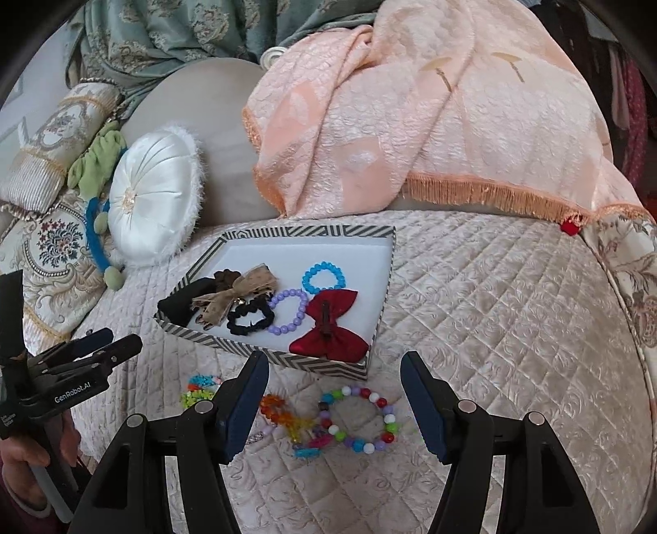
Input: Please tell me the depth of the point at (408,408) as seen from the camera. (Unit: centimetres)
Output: The camera is 20.5 centimetres from the point at (408,408).
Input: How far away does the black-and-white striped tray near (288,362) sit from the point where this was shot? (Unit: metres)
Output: Roughly 0.251 metres.
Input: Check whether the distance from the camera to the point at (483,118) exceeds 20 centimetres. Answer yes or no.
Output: Yes.
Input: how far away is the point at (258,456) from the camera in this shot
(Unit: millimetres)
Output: Depth: 192 millimetres.
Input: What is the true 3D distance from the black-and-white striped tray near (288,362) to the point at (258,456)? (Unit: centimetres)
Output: roughly 10.2 centimetres
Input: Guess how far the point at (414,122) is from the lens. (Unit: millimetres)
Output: The camera is 335 millimetres from the point at (414,122).
